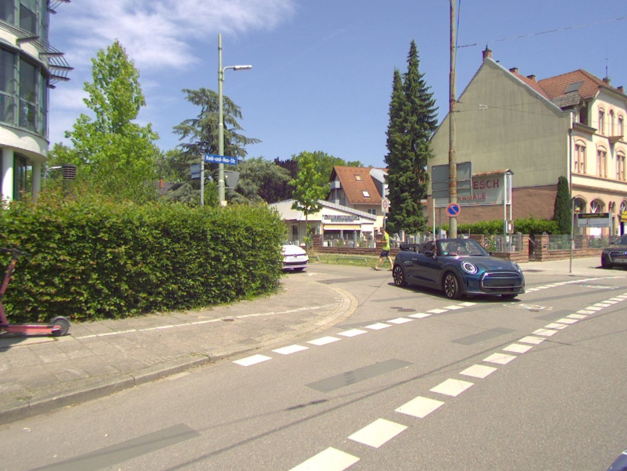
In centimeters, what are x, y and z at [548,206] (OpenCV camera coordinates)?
(1781, -214, 3689)

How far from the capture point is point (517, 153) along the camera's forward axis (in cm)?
3862

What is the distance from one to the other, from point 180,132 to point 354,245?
48563 mm

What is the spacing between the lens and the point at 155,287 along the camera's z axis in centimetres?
806

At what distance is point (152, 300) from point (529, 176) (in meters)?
36.4

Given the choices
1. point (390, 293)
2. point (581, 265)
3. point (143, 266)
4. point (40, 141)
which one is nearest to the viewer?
point (143, 266)

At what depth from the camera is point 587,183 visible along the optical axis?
36.9 m

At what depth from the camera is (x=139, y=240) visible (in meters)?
7.72

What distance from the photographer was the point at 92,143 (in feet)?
55.6

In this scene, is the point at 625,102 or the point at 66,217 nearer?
the point at 66,217

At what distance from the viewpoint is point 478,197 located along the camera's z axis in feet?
84.3

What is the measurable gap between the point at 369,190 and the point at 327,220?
32.6 m

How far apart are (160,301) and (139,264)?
3.24 feet

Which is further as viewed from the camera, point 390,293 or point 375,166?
point 375,166

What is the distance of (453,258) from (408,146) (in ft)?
112

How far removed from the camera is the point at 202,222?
27.8ft

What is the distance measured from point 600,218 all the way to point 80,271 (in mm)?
36589

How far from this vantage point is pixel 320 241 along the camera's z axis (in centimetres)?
3319

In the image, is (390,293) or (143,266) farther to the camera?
(390,293)

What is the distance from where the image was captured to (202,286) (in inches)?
344

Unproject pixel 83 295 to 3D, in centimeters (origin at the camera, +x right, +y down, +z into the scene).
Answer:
(-374, 94, 712)

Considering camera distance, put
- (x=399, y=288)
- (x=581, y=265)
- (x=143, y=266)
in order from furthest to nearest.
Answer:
(x=581, y=265), (x=399, y=288), (x=143, y=266)

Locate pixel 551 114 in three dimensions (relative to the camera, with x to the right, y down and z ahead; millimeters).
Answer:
(17992, -8860, 36630)
